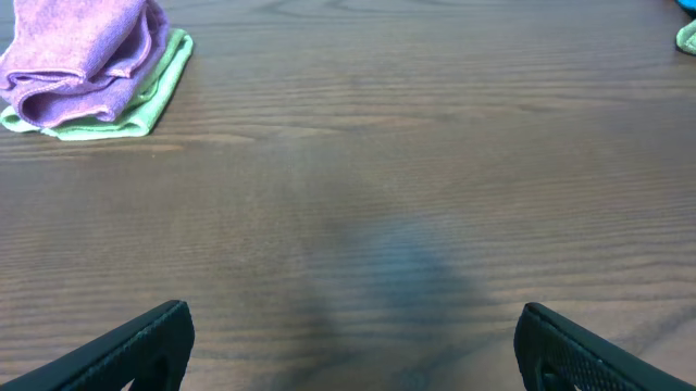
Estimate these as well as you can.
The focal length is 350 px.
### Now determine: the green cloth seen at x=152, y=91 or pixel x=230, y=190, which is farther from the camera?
the green cloth seen at x=152, y=91

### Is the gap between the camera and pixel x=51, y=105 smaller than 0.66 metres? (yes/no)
yes

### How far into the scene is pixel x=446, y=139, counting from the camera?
approx. 0.298 metres

